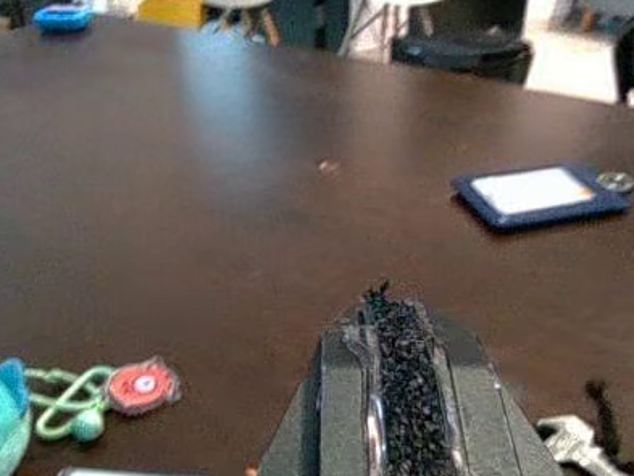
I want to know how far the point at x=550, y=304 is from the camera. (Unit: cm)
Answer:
Around 32.3 cm.
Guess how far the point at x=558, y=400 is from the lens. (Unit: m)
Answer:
I'd say 0.262 m.
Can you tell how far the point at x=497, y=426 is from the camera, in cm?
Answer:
Estimated at 7.5 cm.
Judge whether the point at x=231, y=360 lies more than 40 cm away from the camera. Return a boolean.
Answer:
false
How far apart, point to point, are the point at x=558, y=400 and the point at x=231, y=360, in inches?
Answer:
About 5.4 in apart.
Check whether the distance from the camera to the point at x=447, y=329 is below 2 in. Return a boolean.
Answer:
false
